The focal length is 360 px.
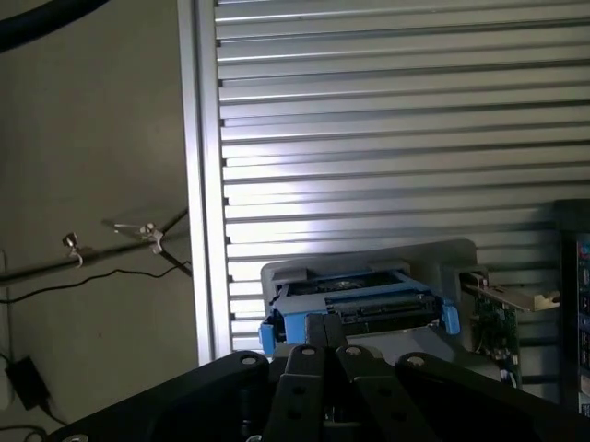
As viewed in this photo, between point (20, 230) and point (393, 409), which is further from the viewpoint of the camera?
point (20, 230)

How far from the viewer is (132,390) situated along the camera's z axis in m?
1.297

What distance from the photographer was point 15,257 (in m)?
1.321

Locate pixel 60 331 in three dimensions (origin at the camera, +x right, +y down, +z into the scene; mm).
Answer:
(-850, 385, 1302)

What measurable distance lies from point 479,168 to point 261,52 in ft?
0.823

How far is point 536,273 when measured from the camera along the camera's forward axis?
365 mm

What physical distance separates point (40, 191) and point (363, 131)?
1.363 m

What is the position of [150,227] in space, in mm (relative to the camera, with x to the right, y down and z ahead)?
(-342, 7, 860)

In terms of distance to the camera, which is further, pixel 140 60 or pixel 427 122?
pixel 140 60

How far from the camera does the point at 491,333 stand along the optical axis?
1.022 feet

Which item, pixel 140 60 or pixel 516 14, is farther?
pixel 140 60

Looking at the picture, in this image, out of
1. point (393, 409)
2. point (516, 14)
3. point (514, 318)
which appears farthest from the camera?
point (516, 14)

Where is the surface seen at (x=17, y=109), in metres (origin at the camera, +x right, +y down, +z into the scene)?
(-0.997, -0.419, 1.292)

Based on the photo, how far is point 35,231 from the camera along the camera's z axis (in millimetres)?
1309

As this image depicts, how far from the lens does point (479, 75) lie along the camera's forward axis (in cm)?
35.8

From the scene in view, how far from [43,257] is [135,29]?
88.6 centimetres

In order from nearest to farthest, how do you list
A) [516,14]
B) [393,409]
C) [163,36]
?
[393,409] < [516,14] < [163,36]

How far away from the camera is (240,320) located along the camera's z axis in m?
0.379

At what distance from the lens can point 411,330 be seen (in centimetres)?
21.7

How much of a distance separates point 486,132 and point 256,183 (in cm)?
23.7

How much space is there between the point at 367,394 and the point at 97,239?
141.1cm

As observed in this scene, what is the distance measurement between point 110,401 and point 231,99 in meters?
1.347

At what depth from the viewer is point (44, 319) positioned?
130.5cm
